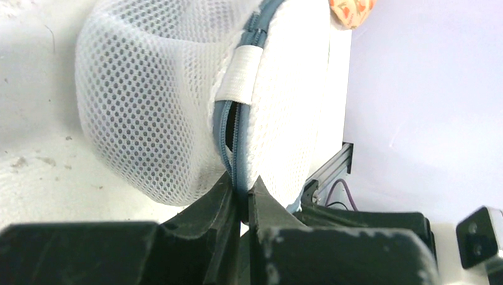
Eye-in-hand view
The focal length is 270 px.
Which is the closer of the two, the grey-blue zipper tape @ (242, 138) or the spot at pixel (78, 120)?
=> the grey-blue zipper tape @ (242, 138)
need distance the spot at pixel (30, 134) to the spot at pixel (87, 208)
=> approximately 7.5 cm
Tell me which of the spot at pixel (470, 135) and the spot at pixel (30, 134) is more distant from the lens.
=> the spot at pixel (470, 135)
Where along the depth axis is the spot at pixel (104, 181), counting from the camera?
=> approximately 22.9 cm
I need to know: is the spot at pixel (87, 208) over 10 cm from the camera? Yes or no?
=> yes
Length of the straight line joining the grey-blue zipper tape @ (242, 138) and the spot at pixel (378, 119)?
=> approximately 62.7 cm
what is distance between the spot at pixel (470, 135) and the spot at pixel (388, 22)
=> approximately 29.4 cm
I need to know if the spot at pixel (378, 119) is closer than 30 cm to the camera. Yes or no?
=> no
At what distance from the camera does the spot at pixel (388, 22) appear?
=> approximately 57.5 cm
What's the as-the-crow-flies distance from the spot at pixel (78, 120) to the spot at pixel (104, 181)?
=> approximately 5.7 cm
